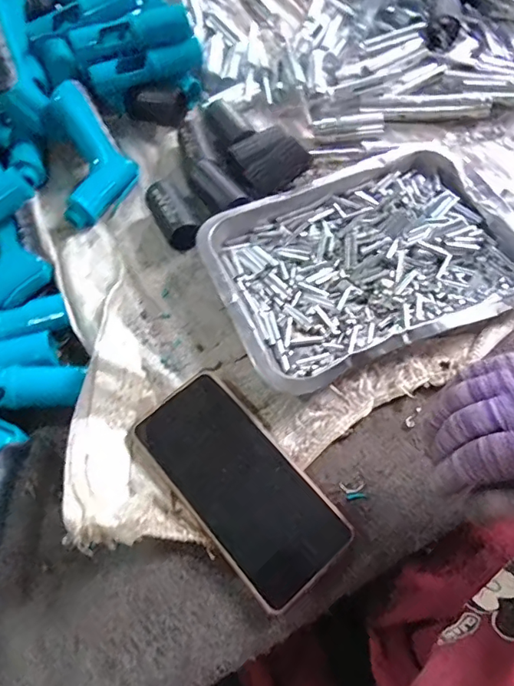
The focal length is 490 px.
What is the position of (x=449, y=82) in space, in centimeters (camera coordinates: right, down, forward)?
(21.1, -28.4, 54.0)

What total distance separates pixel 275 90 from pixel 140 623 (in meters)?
0.527

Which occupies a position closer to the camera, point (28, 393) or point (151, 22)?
point (28, 393)

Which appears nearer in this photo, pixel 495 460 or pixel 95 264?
pixel 495 460

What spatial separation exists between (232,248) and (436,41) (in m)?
0.349

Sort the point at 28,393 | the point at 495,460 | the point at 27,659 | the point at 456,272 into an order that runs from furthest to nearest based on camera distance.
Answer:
1. the point at 456,272
2. the point at 28,393
3. the point at 27,659
4. the point at 495,460

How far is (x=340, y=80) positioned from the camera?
0.539 metres

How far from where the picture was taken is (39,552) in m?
0.338

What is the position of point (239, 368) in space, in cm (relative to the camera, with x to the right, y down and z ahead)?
(-1.4, 2.1, 39.7)

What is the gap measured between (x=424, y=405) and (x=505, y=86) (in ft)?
1.200

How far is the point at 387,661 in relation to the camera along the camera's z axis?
1.125ft

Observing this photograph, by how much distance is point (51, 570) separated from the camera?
33.4 centimetres

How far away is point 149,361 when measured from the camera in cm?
40.6

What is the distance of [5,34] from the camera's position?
449 mm

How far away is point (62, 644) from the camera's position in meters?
0.313

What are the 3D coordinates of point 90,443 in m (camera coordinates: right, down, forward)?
(-0.117, 0.070, 0.348)

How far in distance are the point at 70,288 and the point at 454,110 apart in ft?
1.377

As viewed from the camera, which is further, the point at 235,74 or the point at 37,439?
the point at 235,74

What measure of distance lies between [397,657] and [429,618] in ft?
0.117

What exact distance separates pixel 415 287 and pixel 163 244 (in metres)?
0.231

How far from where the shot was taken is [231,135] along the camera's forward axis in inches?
19.57

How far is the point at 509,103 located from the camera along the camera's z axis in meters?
0.525

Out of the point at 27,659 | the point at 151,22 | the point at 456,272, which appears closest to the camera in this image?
the point at 27,659
